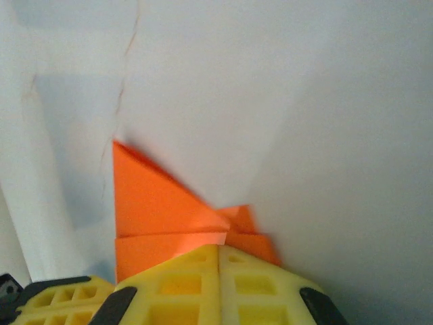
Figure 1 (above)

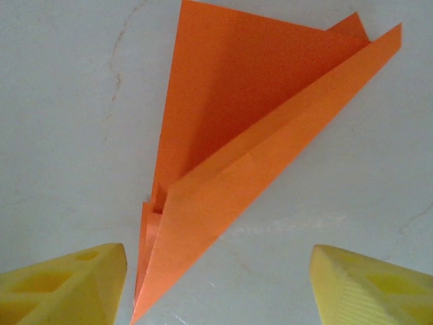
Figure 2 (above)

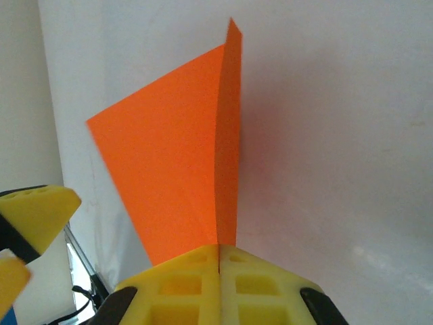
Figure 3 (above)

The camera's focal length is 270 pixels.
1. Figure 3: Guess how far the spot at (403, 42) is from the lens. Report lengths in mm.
83 mm
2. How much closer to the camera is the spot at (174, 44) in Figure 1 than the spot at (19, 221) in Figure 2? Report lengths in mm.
85 mm
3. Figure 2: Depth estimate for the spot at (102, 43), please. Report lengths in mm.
126 mm
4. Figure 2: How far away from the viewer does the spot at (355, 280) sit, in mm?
67 mm
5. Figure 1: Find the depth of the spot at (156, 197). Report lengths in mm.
111 mm
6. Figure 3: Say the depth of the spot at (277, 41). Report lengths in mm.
117 mm
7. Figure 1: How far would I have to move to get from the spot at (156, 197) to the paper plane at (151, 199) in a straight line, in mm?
4 mm
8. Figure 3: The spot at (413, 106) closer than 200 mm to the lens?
Yes
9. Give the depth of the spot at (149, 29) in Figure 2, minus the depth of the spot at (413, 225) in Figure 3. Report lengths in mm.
30 mm
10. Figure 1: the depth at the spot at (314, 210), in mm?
65 mm
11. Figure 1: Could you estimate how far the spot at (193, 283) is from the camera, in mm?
72 mm
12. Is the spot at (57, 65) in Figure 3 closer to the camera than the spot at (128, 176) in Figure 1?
No
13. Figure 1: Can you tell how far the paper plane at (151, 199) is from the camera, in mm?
114 mm
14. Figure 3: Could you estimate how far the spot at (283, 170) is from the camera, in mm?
127 mm
